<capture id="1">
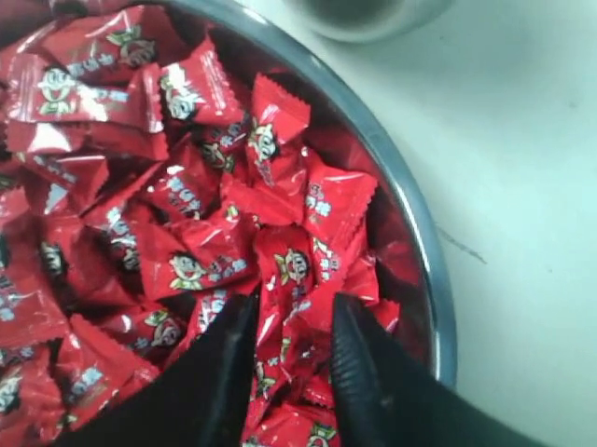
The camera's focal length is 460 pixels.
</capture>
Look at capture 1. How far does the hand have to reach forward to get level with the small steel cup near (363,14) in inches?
1.9
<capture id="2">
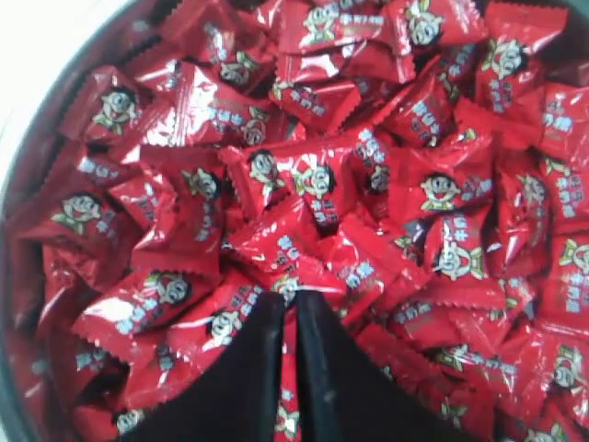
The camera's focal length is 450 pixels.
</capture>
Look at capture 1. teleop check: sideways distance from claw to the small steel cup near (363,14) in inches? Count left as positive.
-0.8
